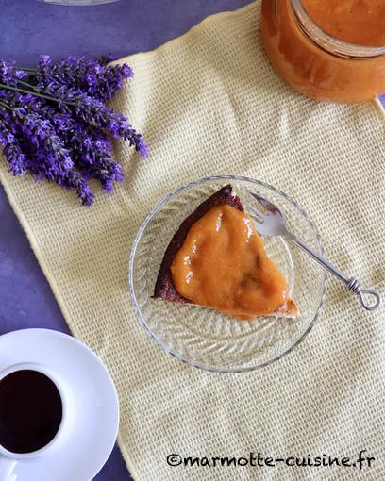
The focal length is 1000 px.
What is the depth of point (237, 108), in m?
0.84
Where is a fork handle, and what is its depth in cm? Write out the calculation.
Location: (349, 282)
Edges: (292, 236), (378, 306)
Span in pixels = sqrt((378 - 292)^2 + (306 - 236)^2) = 111 px
Actual span ≈ 9.2 cm
Distance from the camera = focal length * actual span / span in pixels = 1000 * 9.2 / 111 = 82.9 cm
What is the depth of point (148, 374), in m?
0.82
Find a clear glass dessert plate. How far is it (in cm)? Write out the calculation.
Location: (210, 324)
Edges: (133, 245), (312, 324)
Span in pixels = sqrt((312 - 133)^2 + (324 - 245)^2) = 196 px
Actual span ≈ 16.1 cm
Distance from the camera = focal length * actual span / span in pixels = 1000 * 16.1 / 196 = 82.1 cm
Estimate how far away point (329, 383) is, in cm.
82.4
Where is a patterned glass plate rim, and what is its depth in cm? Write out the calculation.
Location: (138, 242)
Edges: (211, 176), (232, 373)
Span in pixels = sqrt((232 - 211)^2 + (373 - 176)^2) = 198 px
Actual span ≈ 16.1 cm
Distance from the camera = focal length * actual span / span in pixels = 1000 * 16.1 / 198 = 81.3 cm
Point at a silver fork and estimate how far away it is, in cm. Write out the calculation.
Location: (279, 228)
Edges: (245, 202), (378, 306)
Span in pixels = sqrt((378 - 245)^2 + (306 - 202)^2) = 169 px
Actual span ≈ 13.8 cm
Distance from the camera = focal length * actual span / span in pixels = 1000 * 13.8 / 169 = 81.7 cm
